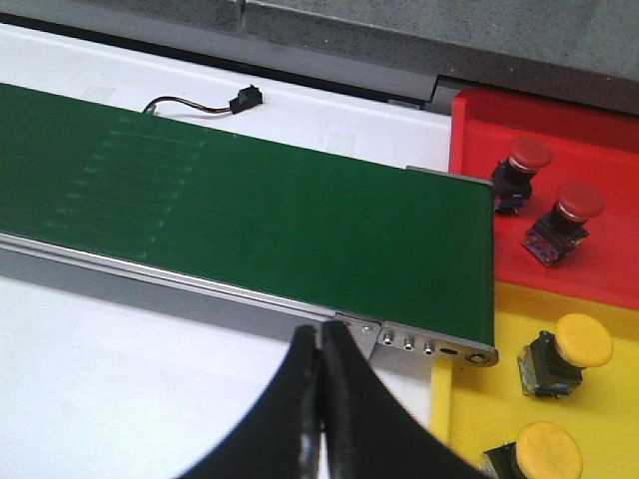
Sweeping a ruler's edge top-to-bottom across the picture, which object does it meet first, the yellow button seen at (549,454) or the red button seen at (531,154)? The red button.
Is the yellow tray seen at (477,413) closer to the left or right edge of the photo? Right.
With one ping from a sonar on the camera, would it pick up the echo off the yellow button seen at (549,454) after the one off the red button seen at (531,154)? No.
